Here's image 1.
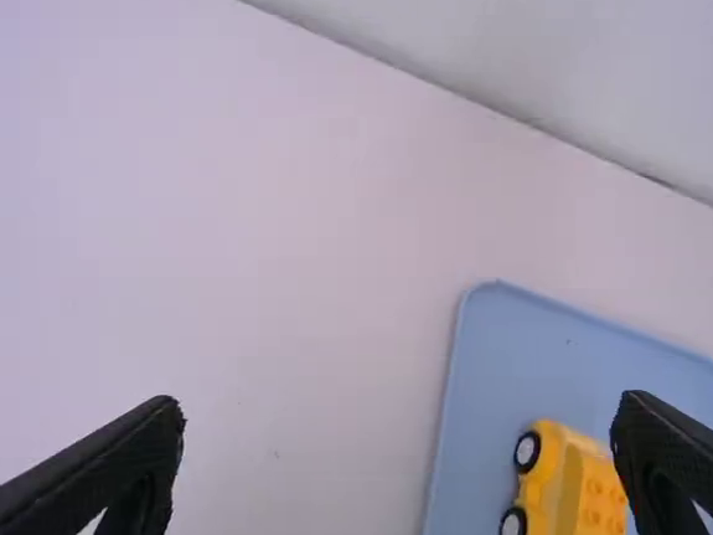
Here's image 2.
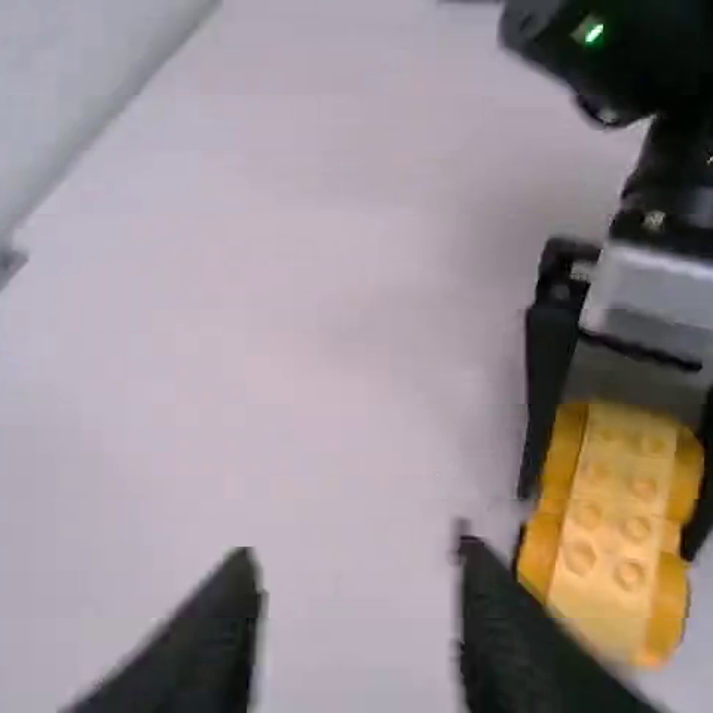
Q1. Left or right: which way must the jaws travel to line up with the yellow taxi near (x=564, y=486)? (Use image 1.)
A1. right

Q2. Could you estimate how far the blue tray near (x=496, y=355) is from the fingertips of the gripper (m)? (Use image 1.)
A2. 0.283 m

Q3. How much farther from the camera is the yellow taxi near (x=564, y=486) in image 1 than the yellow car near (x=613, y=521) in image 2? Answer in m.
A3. 0.085 m

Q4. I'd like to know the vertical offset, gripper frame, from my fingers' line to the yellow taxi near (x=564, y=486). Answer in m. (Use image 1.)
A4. down: 0.183 m

